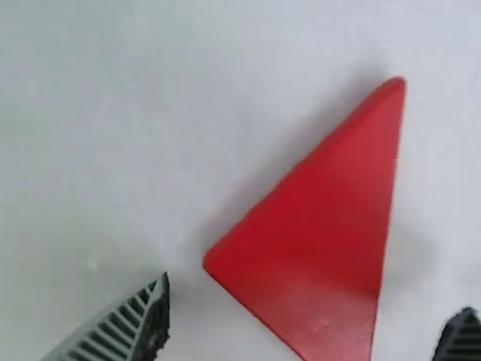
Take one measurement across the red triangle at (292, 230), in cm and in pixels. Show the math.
Actual span ≈ 4.3 cm
Opposite edges: (237, 223), (386, 244)
Span in the image = sqrt((386 - 237)^2 + (244 - 223)^2) = 150 px
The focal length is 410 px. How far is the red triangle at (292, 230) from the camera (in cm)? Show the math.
Depth = focal length * actual span / span in the image = 410 * 4.3 / 150 = 11.8 cm
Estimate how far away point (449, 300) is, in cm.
12.7
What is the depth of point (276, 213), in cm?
11.4
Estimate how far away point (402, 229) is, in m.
0.119
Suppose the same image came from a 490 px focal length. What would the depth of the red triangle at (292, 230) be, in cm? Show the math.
Depth = focal length * actual span / span in the image = 490 * 4.3 / 150 = 14.0 cm
